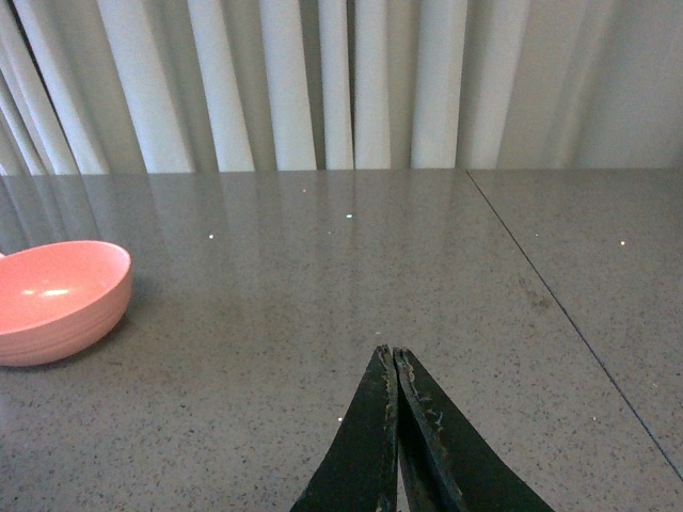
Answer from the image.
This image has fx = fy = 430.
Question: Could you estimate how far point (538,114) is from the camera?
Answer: 70.6 cm

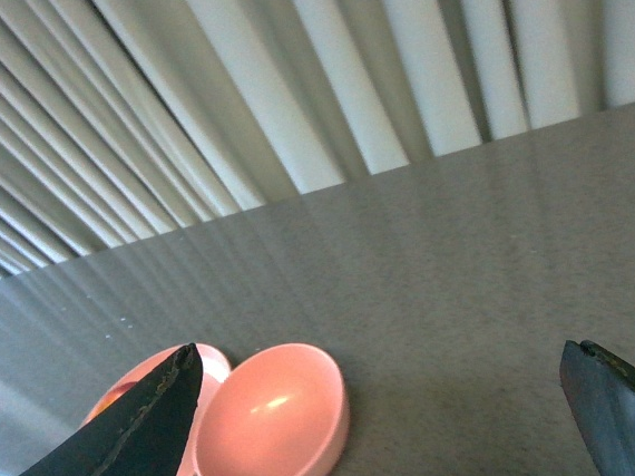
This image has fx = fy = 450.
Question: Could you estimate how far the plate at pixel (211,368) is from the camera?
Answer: 49.0 cm

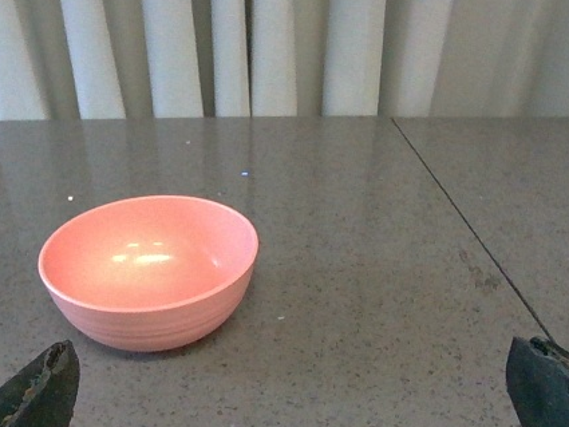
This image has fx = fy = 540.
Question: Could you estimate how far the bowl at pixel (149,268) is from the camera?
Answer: 38.1 cm

